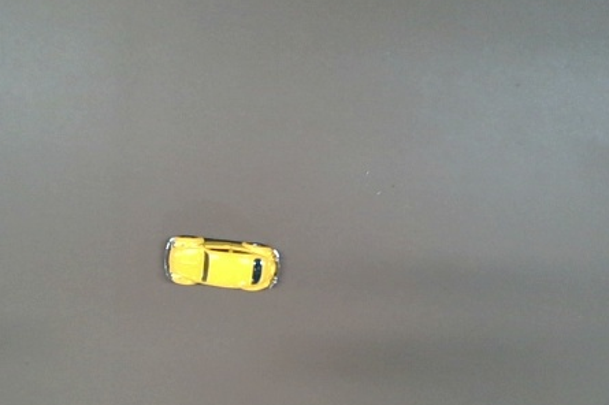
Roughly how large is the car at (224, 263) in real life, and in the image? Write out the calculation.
Physical size ~ 11.1 cm
Endpoints: (164, 258), (278, 268)
Size in pixels = sqrt((278 - 164)**2 + (268 - 258)**2) = 114 px
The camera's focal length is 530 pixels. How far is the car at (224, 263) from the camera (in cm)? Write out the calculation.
Depth = focal length * physical size / size in pixels = 530 * 11.1 / 114 = 51.6 cm
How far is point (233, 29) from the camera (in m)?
0.49
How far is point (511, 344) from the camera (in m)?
0.56
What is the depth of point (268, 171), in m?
0.52
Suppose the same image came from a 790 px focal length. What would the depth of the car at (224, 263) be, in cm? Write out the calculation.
Depth = focal length * physical size / size in pixels = 790 * 11.1 / 114 = 76.9 cm
